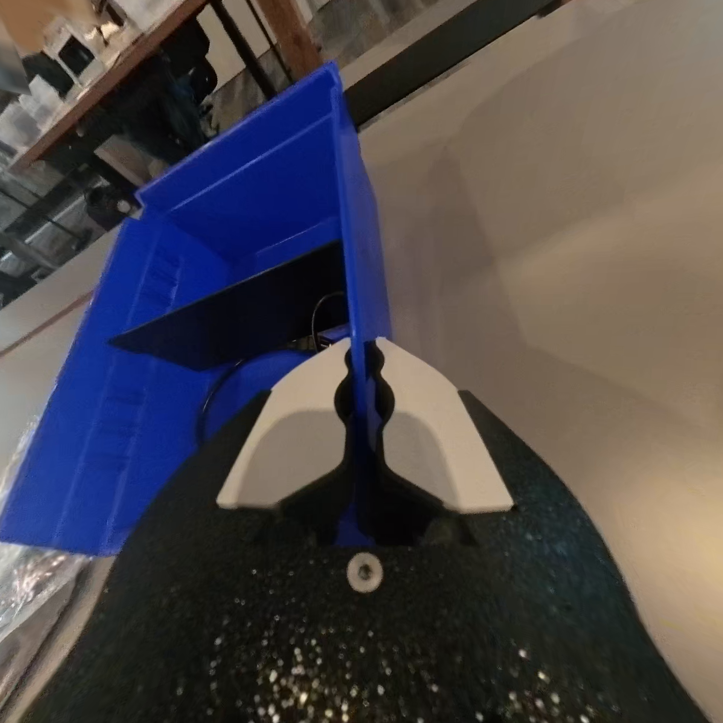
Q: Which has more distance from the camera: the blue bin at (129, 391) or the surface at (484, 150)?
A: surface at (484, 150)
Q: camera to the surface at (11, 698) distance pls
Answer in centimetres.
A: 24.7
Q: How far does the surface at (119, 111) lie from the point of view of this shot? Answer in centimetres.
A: 130.8
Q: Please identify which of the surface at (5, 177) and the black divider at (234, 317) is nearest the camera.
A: black divider at (234, 317)
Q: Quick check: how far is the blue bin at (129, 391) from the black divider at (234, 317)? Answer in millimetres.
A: 103
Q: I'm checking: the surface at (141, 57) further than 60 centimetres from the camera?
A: Yes
